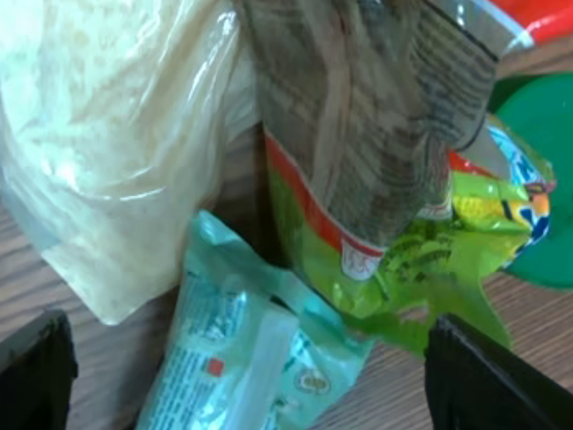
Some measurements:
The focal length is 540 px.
(1) Current distance from fingertips to the teal packet? (in centimetres) Number only.
Solution: 7.0
